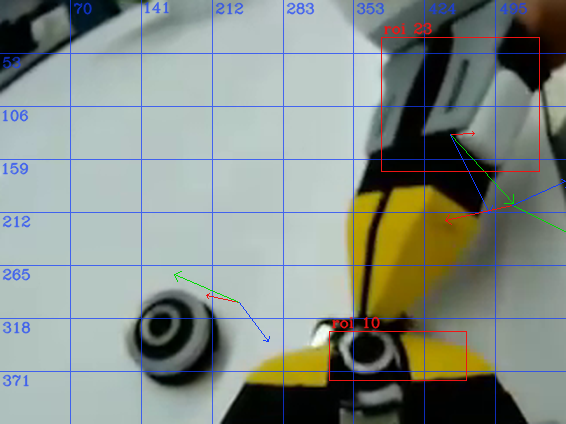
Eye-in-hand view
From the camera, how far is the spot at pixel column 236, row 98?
0.334 meters, roughly.
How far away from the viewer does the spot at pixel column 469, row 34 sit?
The spot at pixel column 469, row 34 sits about 0.119 meters away.
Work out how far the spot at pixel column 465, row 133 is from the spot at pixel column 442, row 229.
About 0.032 meters apart.
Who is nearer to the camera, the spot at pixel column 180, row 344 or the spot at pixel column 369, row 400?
The spot at pixel column 369, row 400 is closest.
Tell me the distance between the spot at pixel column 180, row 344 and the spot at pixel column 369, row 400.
Approximately 0.077 meters.
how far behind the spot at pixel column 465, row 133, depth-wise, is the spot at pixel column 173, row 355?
The gap is 0.035 meters.
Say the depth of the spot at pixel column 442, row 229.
0.111 meters.
